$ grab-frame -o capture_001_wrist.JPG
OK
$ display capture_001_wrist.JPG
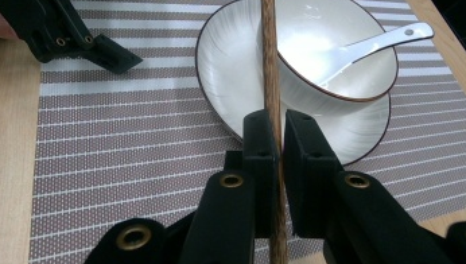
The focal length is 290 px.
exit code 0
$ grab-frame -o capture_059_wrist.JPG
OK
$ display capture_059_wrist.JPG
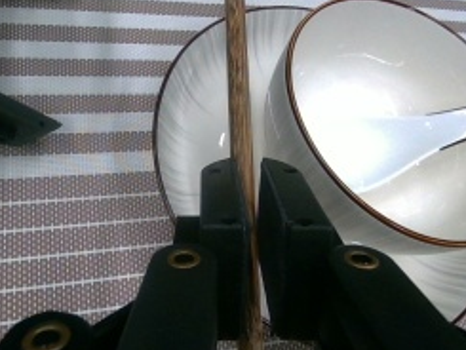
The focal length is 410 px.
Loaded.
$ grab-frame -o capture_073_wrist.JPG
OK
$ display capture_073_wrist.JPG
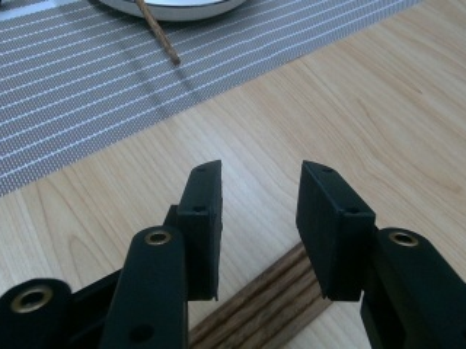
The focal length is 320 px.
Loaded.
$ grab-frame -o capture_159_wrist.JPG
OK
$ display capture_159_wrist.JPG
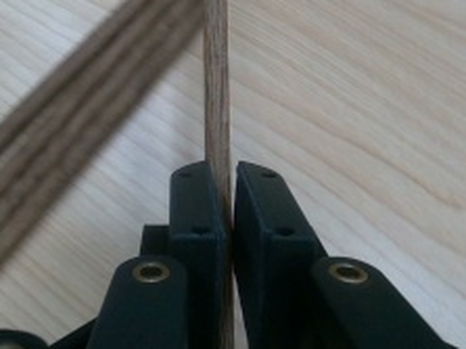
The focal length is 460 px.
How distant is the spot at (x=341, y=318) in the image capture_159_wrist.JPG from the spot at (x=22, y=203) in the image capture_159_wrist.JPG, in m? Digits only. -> 0.099
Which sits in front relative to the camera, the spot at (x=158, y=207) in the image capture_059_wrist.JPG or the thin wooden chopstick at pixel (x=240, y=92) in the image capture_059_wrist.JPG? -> thin wooden chopstick at pixel (x=240, y=92) in the image capture_059_wrist.JPG
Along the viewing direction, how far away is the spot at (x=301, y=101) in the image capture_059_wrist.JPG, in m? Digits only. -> 0.200
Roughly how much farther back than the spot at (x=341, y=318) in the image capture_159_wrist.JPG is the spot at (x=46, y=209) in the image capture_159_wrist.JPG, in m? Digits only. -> 0.066
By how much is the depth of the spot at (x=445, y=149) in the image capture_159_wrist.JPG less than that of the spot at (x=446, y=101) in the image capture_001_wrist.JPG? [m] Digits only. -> 0.151
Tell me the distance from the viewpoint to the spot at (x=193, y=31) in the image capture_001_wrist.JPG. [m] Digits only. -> 0.285
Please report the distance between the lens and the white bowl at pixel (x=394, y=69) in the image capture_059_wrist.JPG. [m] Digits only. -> 0.208
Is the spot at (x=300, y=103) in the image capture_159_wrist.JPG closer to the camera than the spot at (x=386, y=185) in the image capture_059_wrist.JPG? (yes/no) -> yes
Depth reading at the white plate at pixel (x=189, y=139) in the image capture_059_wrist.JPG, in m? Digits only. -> 0.204
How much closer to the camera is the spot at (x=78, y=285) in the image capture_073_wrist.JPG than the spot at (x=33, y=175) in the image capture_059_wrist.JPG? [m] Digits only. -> 0.029
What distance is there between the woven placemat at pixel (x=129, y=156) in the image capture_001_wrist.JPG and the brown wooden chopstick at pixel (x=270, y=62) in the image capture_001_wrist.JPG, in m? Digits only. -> 0.144
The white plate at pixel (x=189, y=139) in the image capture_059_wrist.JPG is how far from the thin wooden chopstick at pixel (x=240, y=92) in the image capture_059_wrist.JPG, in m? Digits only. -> 0.088
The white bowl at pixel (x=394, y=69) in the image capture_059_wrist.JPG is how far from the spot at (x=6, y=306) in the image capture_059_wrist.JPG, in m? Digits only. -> 0.207
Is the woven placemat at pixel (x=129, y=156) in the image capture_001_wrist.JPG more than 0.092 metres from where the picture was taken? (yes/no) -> yes
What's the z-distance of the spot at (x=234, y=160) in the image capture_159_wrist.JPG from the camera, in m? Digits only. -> 0.153
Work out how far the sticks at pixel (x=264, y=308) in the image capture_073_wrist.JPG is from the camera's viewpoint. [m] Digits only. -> 0.159
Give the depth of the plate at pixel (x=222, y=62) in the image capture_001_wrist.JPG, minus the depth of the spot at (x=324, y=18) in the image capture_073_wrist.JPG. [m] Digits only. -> -0.041
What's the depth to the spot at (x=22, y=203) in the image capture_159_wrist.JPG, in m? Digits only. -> 0.126
